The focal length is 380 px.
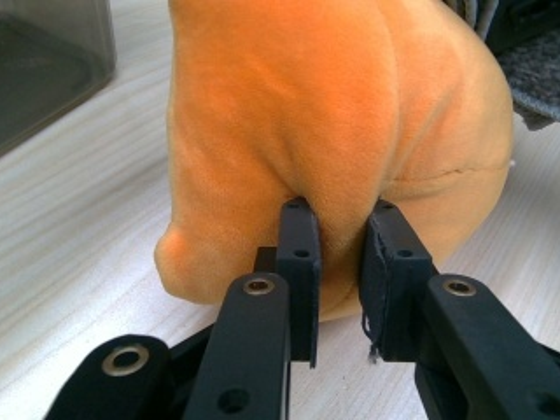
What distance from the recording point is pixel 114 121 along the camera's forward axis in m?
0.220

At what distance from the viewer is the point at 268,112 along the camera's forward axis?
0.089 metres

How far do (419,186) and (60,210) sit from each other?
0.161 meters

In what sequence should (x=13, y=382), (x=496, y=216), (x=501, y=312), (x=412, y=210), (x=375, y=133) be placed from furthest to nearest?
1. (x=496, y=216)
2. (x=13, y=382)
3. (x=412, y=210)
4. (x=375, y=133)
5. (x=501, y=312)

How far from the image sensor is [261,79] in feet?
0.286

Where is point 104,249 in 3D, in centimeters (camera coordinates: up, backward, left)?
(-1.7, -17.1, 7.7)

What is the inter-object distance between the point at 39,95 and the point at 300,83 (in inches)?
7.64

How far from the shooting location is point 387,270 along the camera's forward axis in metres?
0.076

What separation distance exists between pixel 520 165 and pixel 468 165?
171mm

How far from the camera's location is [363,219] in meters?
0.092

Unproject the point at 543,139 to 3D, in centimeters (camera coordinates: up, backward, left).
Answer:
(5.0, -25.4, -18.5)

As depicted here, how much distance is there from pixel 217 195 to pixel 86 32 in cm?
17.1

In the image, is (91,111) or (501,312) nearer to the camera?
(501,312)

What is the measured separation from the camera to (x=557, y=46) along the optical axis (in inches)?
5.34

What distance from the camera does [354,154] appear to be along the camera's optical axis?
0.278 feet

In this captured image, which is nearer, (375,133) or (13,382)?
(375,133)

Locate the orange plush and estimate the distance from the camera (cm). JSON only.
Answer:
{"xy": [319, 112], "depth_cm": 8.4}

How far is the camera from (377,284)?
8.2 cm
